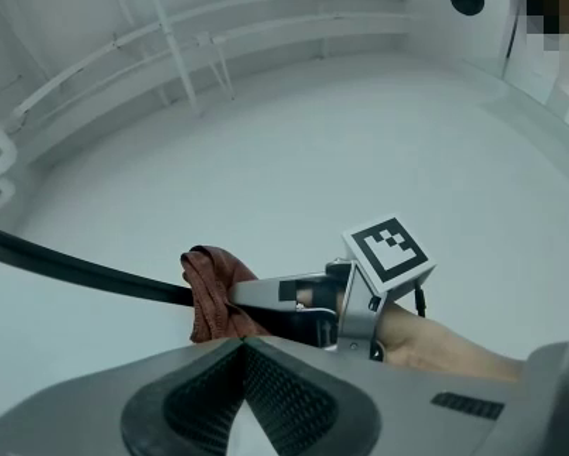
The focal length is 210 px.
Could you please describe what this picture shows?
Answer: In a plain white room, a person's arm extends to a gripper device with a black-and-white marker cube, which holds a reddish-brown cloth around a long black bar, while another gripper's dark fingers fill the bottom edge.
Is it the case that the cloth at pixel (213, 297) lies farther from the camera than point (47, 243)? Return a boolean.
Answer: false
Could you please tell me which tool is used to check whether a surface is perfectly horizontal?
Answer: A spirit level
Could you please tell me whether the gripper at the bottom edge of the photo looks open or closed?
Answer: It looks closed or nearly closed, as its dark fingertips appear to meet.
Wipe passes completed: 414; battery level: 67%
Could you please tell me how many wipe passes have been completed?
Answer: 414 wipe passes have been completed.
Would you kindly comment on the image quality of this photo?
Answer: The photo is somewhat soft, with a cool bluish-green tint and wide-angle distortion.
